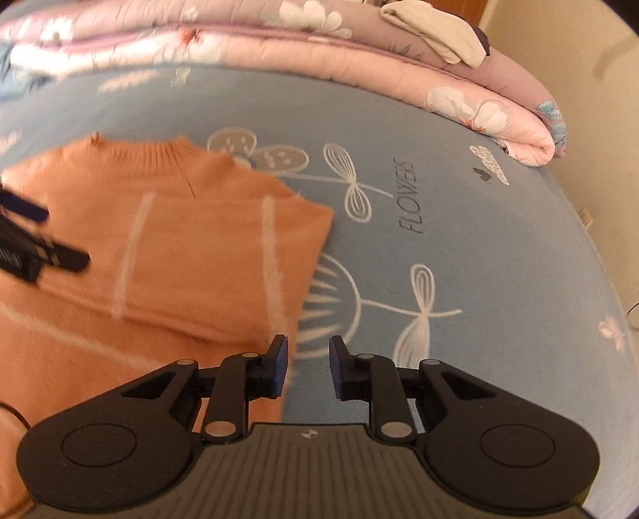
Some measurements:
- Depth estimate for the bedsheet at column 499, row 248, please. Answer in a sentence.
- The bedsheet at column 499, row 248 sits 317 mm from the camera.
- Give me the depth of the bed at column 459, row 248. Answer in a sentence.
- The range from the camera to the bed at column 459, row 248 is 298 mm.
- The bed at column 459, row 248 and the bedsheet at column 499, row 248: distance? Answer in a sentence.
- The estimated distance from the bedsheet at column 499, row 248 to the bed at column 459, row 248 is 73 mm.
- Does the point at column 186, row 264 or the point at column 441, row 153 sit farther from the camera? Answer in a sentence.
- Comparing the point at column 441, row 153 and the point at column 186, row 264, the more distant object is the point at column 441, row 153.
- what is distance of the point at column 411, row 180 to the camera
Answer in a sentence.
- By my estimate, the point at column 411, row 180 is 354 mm from the camera.
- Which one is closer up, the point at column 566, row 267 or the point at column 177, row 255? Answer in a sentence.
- Of the point at column 566, row 267 and the point at column 177, row 255, the lower depth value goes to the point at column 177, row 255.
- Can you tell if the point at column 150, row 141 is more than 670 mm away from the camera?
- No
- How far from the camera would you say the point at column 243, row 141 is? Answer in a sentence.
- In this image, the depth of the point at column 243, row 141 is roughly 344 mm.
